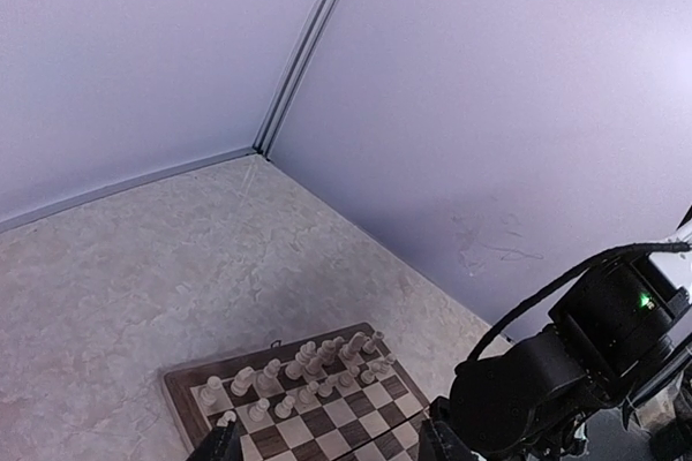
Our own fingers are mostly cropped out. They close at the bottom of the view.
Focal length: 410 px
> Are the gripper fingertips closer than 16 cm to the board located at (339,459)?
No.
